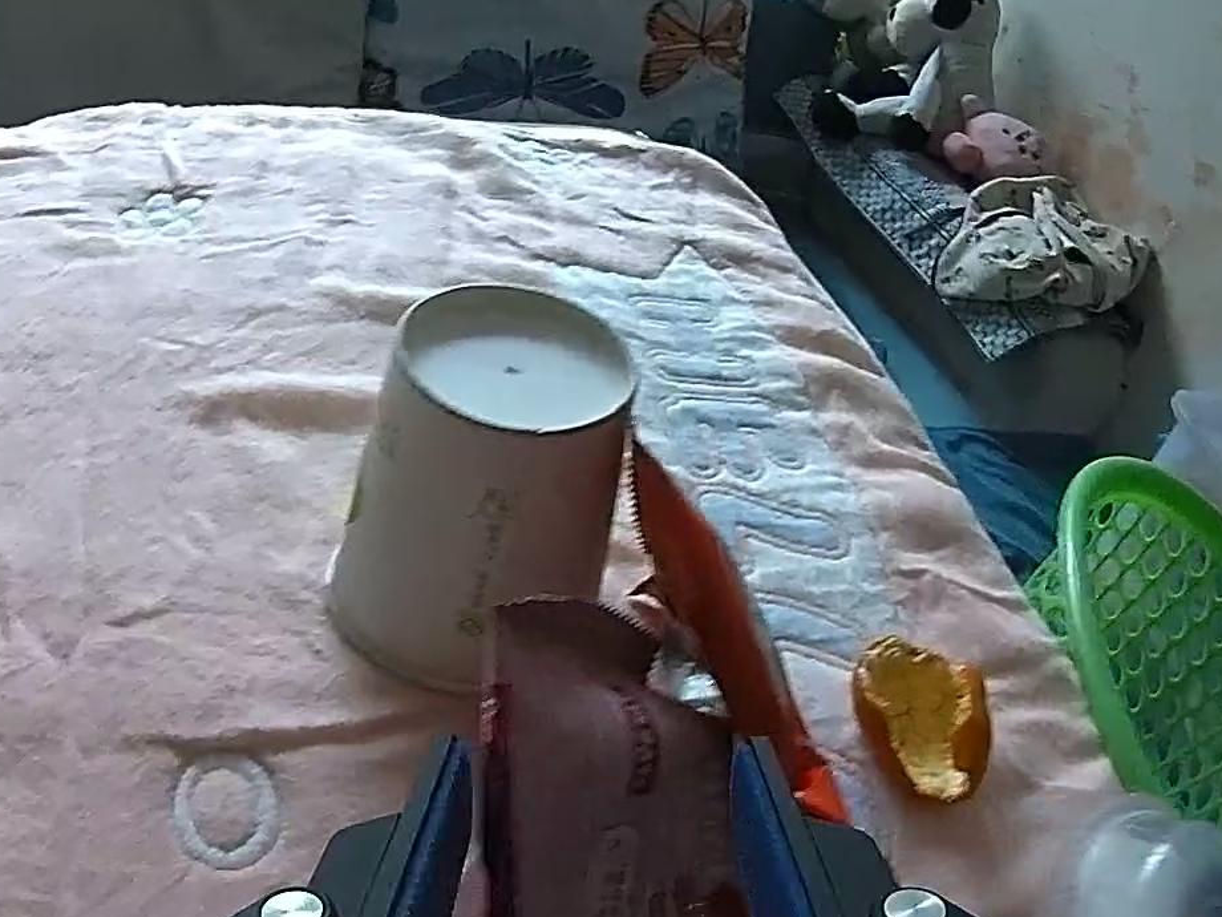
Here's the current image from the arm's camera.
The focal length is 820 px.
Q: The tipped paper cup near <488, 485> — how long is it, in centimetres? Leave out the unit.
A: 9.9
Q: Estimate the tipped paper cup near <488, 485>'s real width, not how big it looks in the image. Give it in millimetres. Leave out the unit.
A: 57
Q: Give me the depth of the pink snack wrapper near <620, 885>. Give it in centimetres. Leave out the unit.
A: 12.8
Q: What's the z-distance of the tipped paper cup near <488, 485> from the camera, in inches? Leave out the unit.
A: 6.2
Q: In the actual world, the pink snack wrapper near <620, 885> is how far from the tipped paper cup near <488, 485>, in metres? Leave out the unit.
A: 0.079
